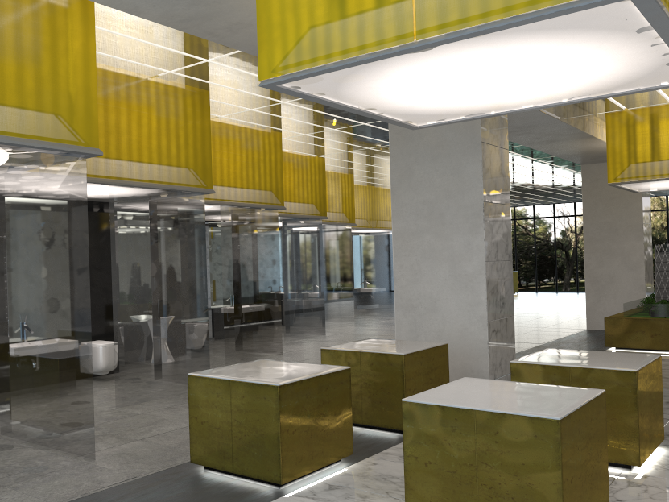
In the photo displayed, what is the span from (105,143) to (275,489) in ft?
21.5

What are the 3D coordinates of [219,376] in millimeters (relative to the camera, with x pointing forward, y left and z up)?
(7734, 1284, -1427)

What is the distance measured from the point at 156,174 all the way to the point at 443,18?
753 cm

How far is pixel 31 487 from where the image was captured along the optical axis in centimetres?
702

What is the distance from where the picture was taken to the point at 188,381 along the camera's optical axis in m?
7.92

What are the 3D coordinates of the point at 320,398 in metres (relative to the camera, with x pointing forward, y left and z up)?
(8.00, 0.18, -1.67)

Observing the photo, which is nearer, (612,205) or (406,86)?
(406,86)

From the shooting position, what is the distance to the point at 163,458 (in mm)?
8397

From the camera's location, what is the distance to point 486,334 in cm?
1256

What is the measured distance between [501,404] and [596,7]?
3.21 m

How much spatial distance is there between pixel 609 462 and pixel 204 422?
453 centimetres

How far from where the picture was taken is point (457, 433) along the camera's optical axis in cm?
639

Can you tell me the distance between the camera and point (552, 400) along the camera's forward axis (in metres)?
6.71

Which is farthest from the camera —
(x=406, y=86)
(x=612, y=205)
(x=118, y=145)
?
(x=612, y=205)

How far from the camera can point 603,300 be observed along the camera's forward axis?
25.1 metres

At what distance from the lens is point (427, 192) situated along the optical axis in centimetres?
1305

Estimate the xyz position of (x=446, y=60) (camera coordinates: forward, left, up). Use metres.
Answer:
(6.50, -0.93, 1.66)

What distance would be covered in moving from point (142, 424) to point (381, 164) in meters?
17.7

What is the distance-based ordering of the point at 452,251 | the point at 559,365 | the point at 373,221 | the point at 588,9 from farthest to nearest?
the point at 373,221 > the point at 452,251 > the point at 559,365 > the point at 588,9

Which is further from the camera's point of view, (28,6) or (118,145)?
(118,145)

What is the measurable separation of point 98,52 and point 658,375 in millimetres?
8925

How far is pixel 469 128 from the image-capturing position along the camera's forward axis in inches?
500

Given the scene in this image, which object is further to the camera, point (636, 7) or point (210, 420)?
point (210, 420)
